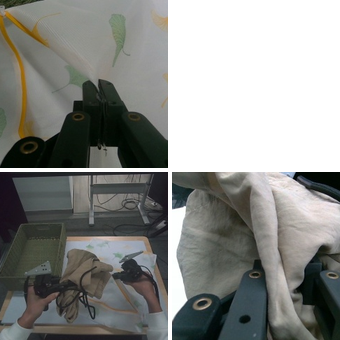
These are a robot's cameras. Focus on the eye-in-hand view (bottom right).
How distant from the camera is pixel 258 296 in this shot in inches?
2.49

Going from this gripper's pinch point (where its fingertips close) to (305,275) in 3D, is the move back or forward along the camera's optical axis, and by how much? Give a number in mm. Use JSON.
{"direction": "back", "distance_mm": 26}

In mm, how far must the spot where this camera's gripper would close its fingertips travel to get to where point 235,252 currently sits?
35

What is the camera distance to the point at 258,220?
0.076 m

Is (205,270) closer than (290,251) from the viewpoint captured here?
No

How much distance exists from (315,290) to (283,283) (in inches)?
0.81

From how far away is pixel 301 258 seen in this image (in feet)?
0.247

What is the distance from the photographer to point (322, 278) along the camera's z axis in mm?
70

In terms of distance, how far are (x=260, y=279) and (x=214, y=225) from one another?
0.069 metres

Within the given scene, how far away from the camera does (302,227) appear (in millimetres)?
81

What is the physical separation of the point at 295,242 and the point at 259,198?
0.029 m

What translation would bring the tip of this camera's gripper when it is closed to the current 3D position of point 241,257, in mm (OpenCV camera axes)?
(-28, 5, 8)

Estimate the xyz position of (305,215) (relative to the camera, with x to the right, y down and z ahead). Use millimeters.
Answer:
(28, -23, 83)

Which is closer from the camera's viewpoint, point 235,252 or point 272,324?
point 272,324

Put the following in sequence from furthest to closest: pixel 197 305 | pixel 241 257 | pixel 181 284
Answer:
pixel 181 284 → pixel 241 257 → pixel 197 305

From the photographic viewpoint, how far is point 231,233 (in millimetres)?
117

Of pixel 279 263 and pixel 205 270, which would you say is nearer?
pixel 279 263

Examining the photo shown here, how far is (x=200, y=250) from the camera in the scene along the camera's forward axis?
0.124m

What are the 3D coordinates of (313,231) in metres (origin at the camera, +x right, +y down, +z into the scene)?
(0.031, -0.013, 0.080)

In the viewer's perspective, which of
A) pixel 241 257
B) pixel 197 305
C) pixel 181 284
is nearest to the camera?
pixel 197 305

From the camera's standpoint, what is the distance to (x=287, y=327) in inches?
2.57

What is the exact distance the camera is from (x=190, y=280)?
0.126 meters

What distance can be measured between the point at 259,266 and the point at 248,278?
0.050 feet

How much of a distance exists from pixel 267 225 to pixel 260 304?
37 millimetres

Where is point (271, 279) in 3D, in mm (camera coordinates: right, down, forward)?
(7, 11, 71)
